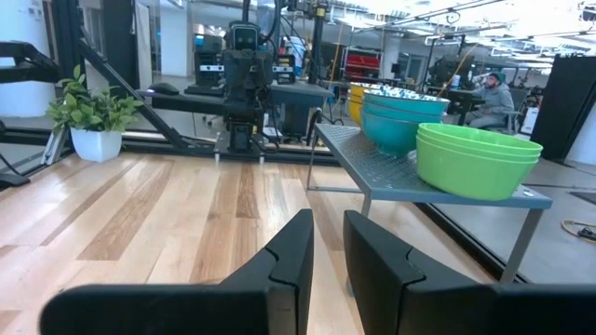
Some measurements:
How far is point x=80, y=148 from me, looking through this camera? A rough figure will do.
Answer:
approximately 62 cm
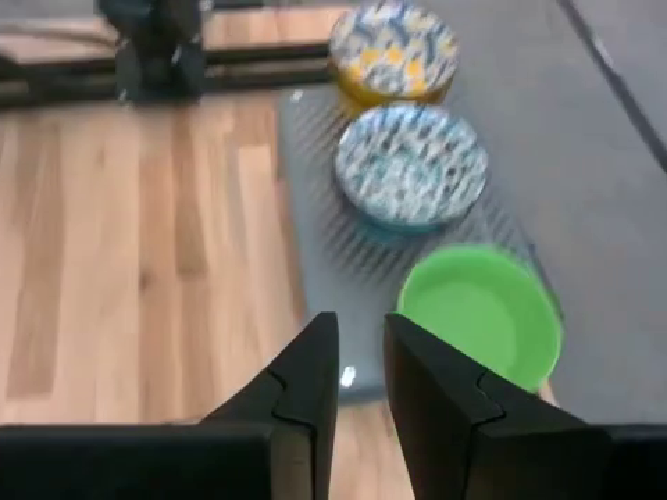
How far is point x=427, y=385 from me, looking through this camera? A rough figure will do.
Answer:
approximately 8 cm
